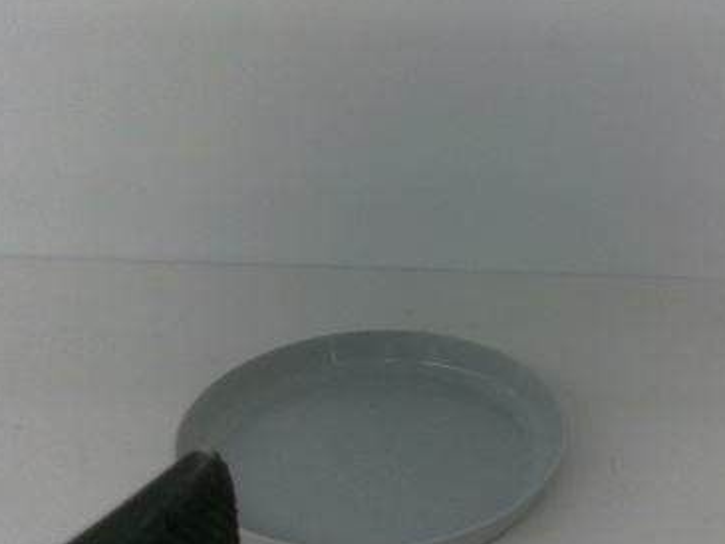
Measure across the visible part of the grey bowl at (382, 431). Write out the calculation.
Actual size ≈ 18.4 cm
Edges: (179, 452), (561, 452)
Size in the image = 561 − 179 = 382 px
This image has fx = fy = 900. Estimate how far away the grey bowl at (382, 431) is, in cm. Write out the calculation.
Distance = focal length × actual size ÷ size in the image = 900 × 18.4 ÷ 382 = 43.4 cm
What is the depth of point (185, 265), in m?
0.662
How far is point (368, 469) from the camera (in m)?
0.432
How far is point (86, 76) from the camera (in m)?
0.610
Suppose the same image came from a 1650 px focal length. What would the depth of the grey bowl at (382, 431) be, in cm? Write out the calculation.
Distance = focal length × actual size ÷ size in the image = 1650 × 18.4 ÷ 382 = 79.5 cm
